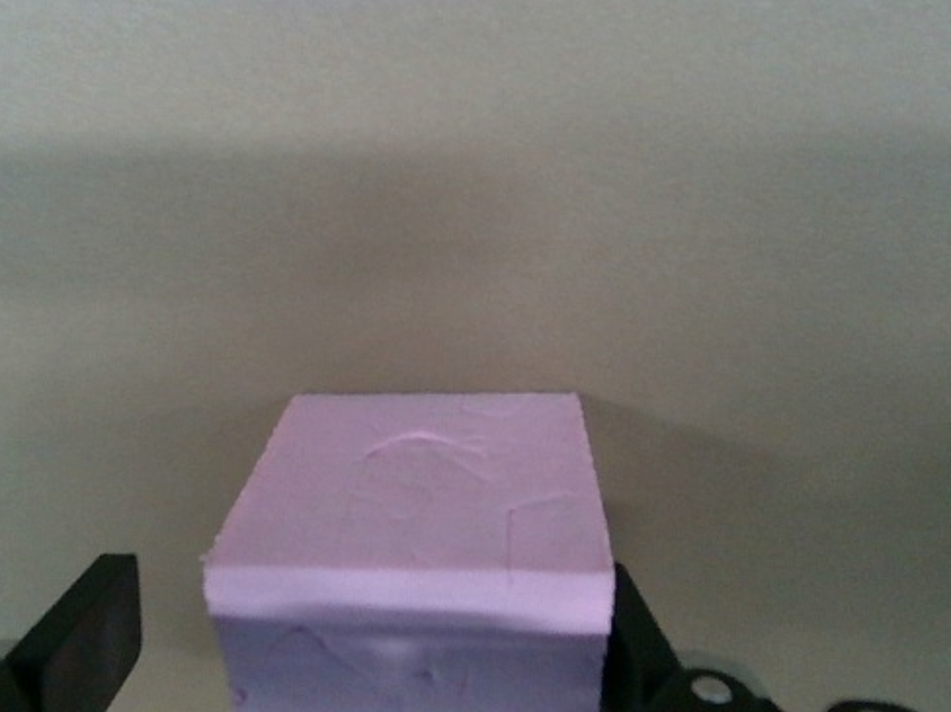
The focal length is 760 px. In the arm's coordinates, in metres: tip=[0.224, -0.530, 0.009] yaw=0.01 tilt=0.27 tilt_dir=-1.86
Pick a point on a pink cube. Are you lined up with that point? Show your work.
Pink cube: pixel (405, 541)
Where the gripper would land: (372, 550)
Offset right in the image: about 0.013 m
Offset up in the image: about 0.042 m
Image right, in the arm's axes = (cos(yaw), sin(yaw)) = (cos(0.01), sin(0.01)) = (1.000, 0.010)
Image up, in the arm's axes = (-sin(yaw), cos(yaw)) = (-0.010, 1.000)
Move = offset right * image right + offset up * image up = 0.013 * (1.000, 0.010) + 0.042 * (-0.010, 1.000) = (0.013, 0.042) m
Target = tip + move = (0.224, -0.530) + (0.013, 0.042) = (0.237, -0.488) m
Distance to move = sqrt(0.013^2 + 0.042^2) = 0.044 m
Lined up (within 0.02 m)? 0.044 >= 0.02, so no
